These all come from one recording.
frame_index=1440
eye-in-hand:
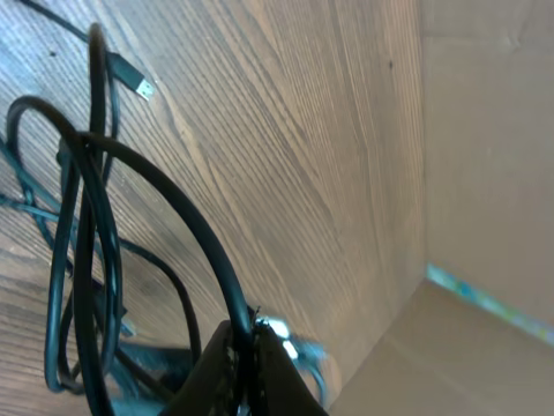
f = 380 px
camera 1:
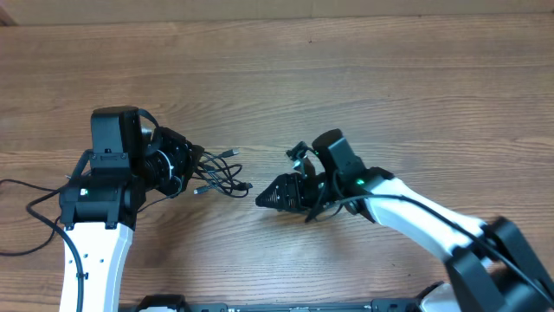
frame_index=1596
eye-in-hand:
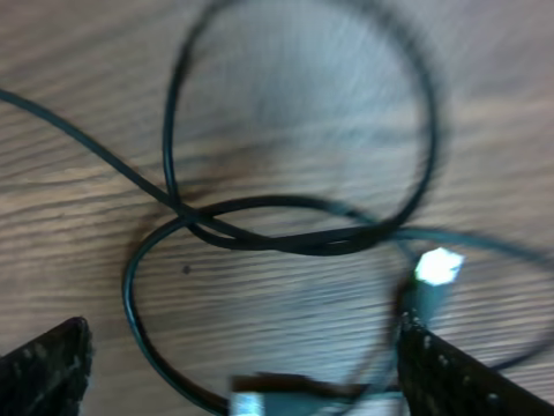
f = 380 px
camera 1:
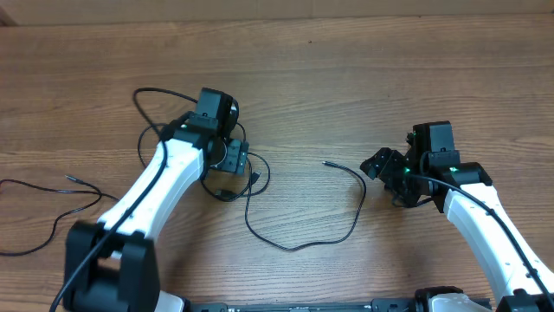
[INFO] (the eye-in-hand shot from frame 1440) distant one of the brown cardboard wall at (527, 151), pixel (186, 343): the brown cardboard wall at (527, 151)
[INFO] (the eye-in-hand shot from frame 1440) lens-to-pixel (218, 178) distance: 381 millimetres
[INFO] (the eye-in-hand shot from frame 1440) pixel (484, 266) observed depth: 876 millimetres
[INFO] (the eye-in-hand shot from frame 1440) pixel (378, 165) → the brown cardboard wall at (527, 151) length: 214 millimetres
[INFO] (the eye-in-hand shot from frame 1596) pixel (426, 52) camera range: 156 millimetres
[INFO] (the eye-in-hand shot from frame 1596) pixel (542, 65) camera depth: 158 millimetres
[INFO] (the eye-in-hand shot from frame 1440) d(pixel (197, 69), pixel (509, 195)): 600 millimetres
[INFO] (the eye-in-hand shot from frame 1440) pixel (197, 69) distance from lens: 313 millimetres
